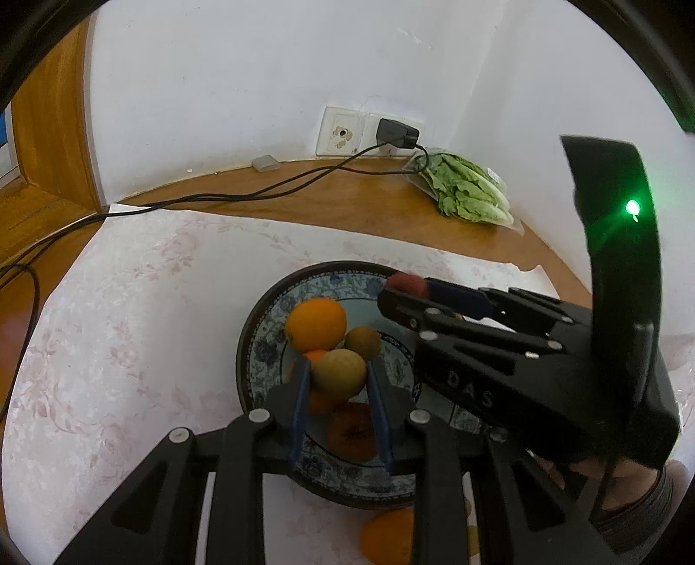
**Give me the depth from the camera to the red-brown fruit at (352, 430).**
4.6 in

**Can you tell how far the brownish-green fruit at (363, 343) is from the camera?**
6.3 in

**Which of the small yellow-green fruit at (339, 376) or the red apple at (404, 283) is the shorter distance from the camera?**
the small yellow-green fruit

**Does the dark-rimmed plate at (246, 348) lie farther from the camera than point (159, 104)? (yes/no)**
no

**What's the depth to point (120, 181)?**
8.8 in

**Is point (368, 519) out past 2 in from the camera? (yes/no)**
yes

